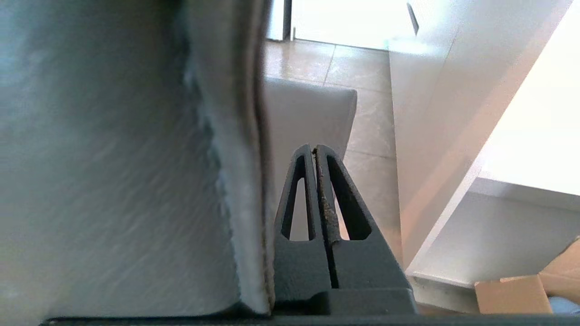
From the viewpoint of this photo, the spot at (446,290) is 0.80 m away.
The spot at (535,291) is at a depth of 0.60 m.
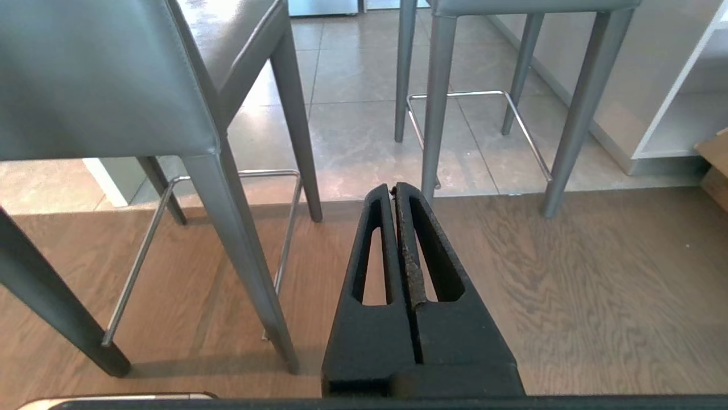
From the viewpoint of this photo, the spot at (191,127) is 0.34 m away.
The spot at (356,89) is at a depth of 1.62 m.
